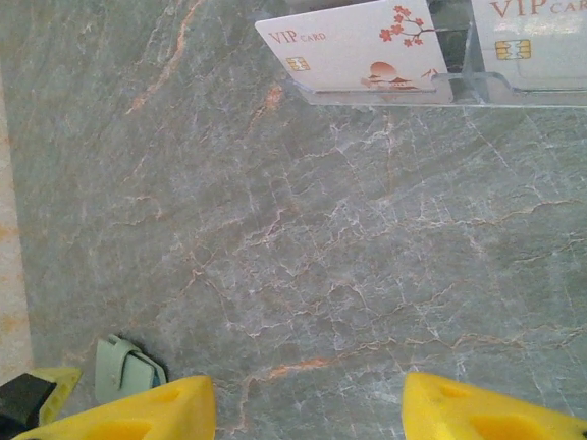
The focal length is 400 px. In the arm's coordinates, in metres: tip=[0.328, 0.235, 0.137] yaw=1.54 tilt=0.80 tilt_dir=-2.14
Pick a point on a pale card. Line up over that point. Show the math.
Pale card: at (546, 45)
Spot straight below the gripper: (476, 302)
Gap right in the image ≈ 0.030 m
Gap up in the image ≈ 0.098 m
Image right, in the arm's axes = (cos(yaw), sin(yaw)) = (cos(1.54), sin(1.54)) = (0.031, 1.000)
Image up, in the arm's axes = (-sin(yaw), cos(yaw)) = (-1.000, 0.031)
Move = gap right × image right + gap up × image up = 0.030 × (0.031, 1.000) + 0.098 × (-1.000, 0.031) = (-0.097, 0.033) m
Target = tip + move = (0.328, 0.235) + (-0.097, 0.033) = (0.231, 0.268) m
Distance to move = √((-0.097)² + 0.033²) = 0.102 m
Already lined up (within 0.02 m)? 0.102 ≥ 0.02, so no
